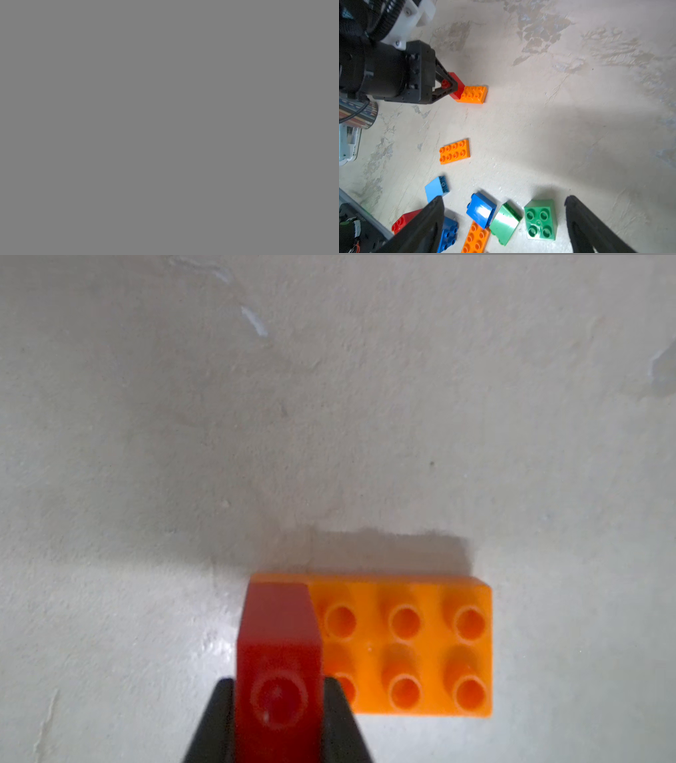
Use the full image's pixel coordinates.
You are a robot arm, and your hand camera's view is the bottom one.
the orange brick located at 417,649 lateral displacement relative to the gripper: Right: 0.036 m.
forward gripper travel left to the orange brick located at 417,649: 0.022 m.
